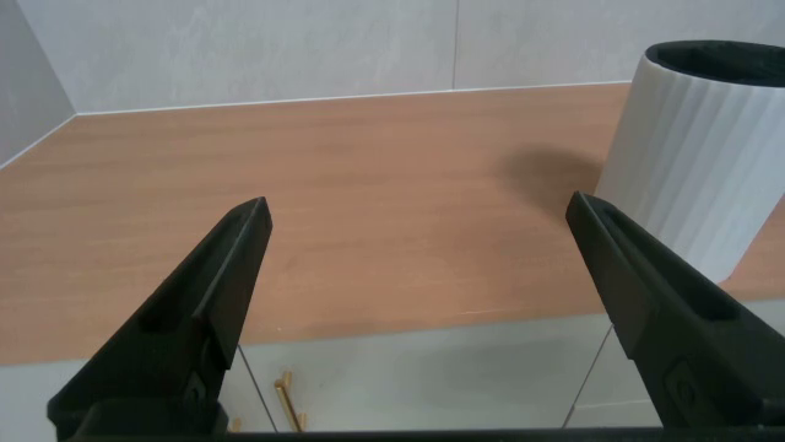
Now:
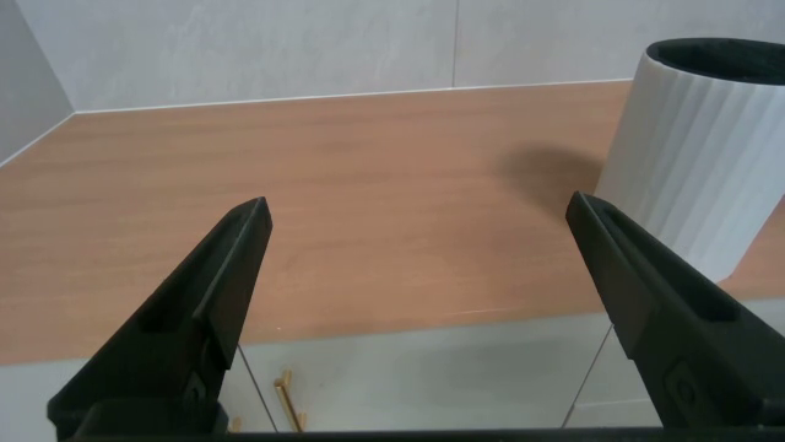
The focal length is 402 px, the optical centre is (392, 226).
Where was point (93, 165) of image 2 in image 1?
[95, 166]
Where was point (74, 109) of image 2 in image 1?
[75, 111]
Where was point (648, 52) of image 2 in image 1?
[647, 54]
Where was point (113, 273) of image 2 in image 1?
[114, 273]
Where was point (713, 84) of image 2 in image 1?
[711, 86]
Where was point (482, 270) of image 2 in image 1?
[482, 271]
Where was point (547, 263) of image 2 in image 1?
[547, 264]
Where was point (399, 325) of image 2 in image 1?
[399, 326]
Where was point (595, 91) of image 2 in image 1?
[595, 93]
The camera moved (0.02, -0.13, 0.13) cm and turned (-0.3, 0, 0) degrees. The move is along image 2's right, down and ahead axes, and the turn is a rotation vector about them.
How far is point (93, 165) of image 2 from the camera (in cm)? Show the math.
Match in image 1: (95, 166)
Lens distortion: small
Corrected for the turn = (95, 166) rotated by (0.3, 0, 0) degrees = (95, 164)
Shift in x = 95 − 93 = 2 px, too small to triangulate
Estimated depth ≈ 61.9 cm
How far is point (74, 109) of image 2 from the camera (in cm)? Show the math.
Match in image 1: (75, 111)
Lens distortion: small
Corrected for the turn = (75, 111) rotated by (0.3, 0, 0) degrees = (75, 109)
Shift in x = 75 − 74 = 1 px, too small to triangulate
Estimated depth ≈ 79.0 cm
